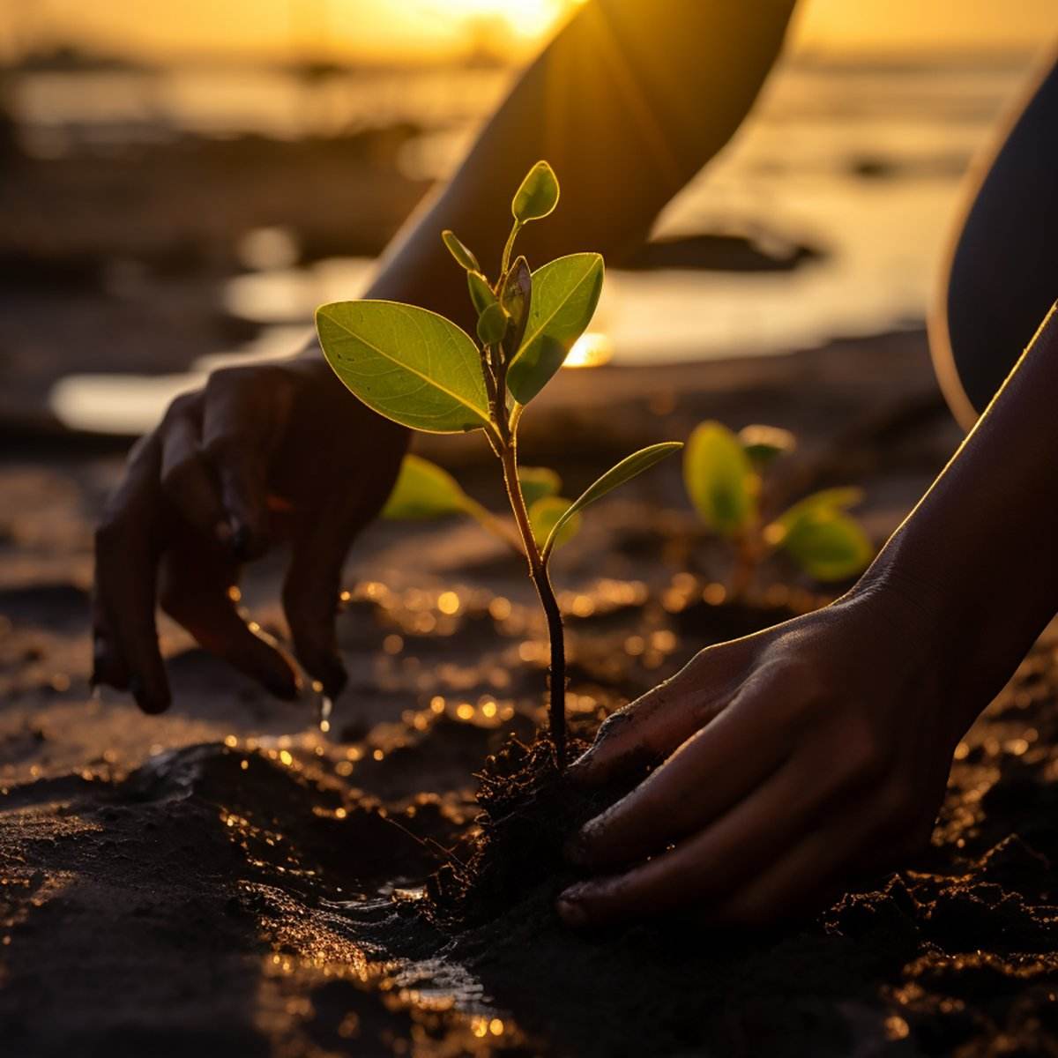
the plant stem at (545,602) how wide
0.6 cm
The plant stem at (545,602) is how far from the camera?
67.8 cm
